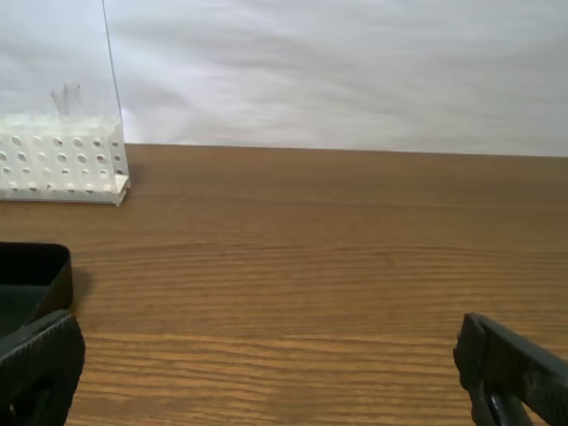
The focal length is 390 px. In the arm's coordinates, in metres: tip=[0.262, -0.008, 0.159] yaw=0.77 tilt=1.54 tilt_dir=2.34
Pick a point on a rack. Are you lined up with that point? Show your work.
Rack: at (40, 160)
Going straight down, the gripper lands: below the picture
Gap right in the picture ≈ -0.257 m
Gap up in the picture ≈ 0.327 m
Picture right, in the arm's axes = (cos(yaw), sin(yaw)) = (cos(0.77), sin(0.77)) = (0.718, 0.696)
Picture up, in the arm's axes = (-sin(yaw), cos(yaw)) = (-0.696, 0.718)
Move = gap right × picture right + gap up × picture up = -0.257 × (0.718, 0.696) + 0.327 × (-0.696, 0.718) = (-0.412, 0.056) m
Target = tip + move = (0.262, -0.008) + (-0.412, 0.056) = (-0.150, 0.048) m
Length of the move = √((-0.412)² + 0.056²) = 0.416 m
Lined up (within 0.02 m)? 0.416 ≥ 0.02, so no
